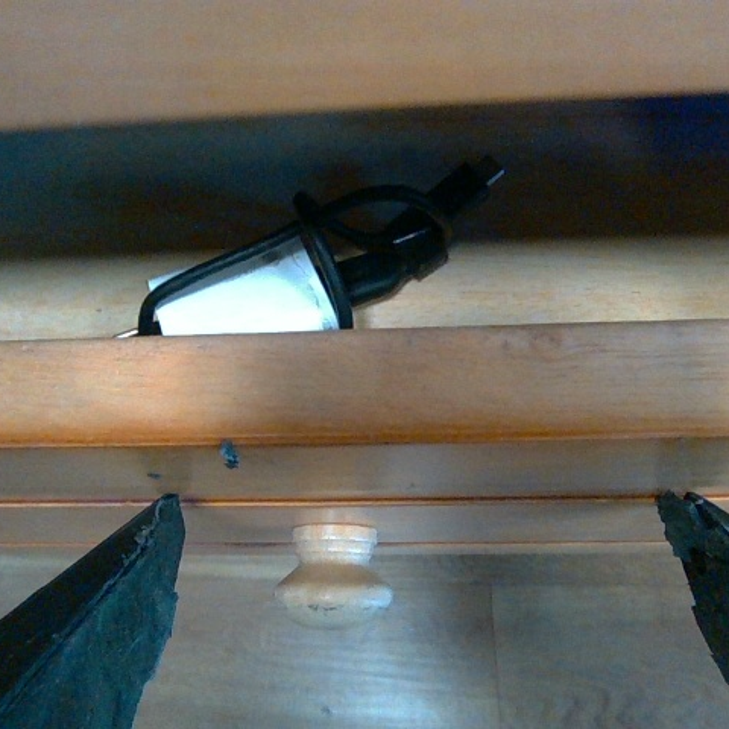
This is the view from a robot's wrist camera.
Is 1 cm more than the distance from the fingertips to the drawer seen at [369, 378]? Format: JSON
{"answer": false}
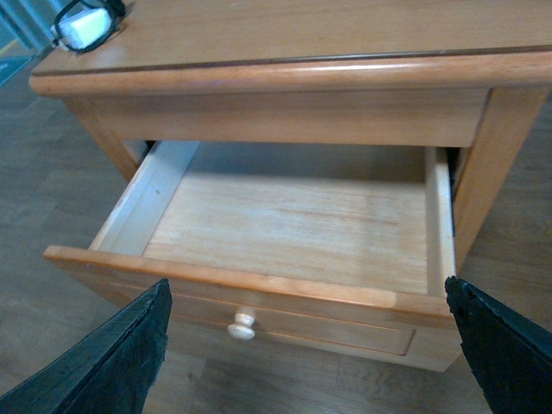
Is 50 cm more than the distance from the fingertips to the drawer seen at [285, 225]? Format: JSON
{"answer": true}
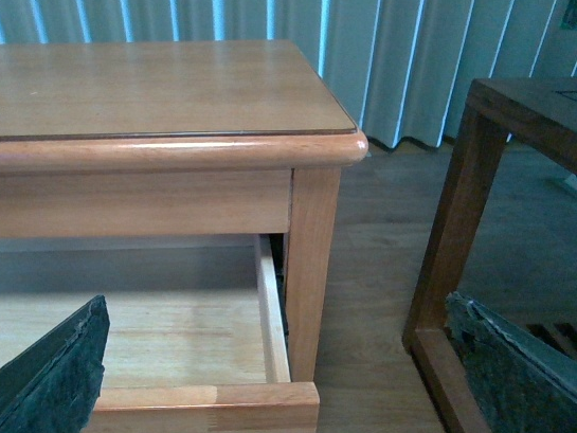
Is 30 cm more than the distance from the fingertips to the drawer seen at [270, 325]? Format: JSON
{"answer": true}
